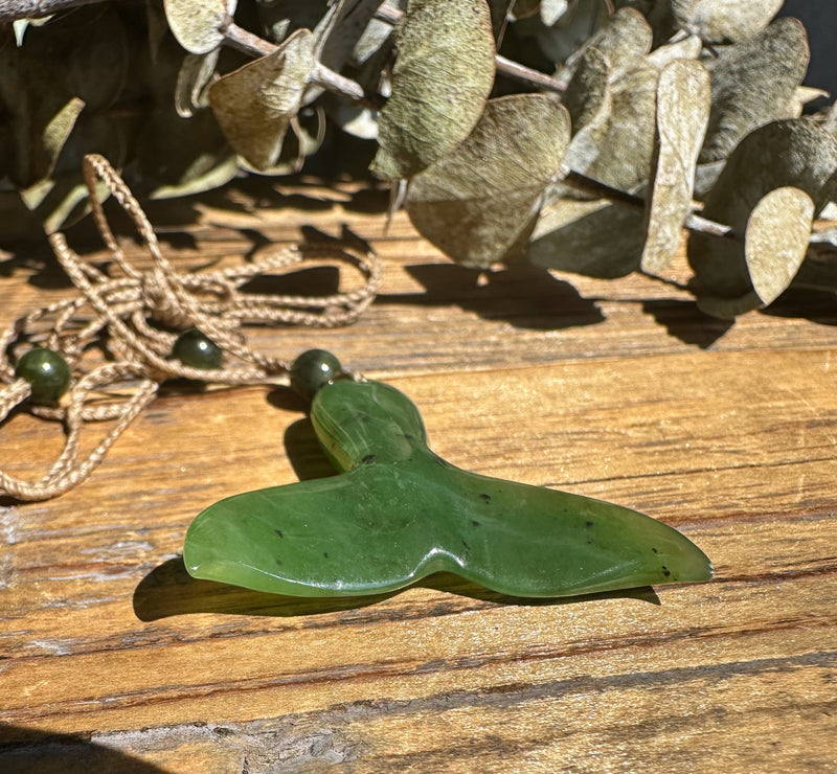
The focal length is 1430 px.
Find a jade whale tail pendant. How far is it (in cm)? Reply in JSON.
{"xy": [422, 521], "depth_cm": 13.5}
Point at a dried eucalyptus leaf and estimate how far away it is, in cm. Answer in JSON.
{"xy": [675, 156], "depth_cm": 16.2}
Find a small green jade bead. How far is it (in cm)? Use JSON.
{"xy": [44, 374], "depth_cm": 15.5}
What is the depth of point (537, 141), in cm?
16.3
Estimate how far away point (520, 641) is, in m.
0.129
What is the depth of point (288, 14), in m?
0.175
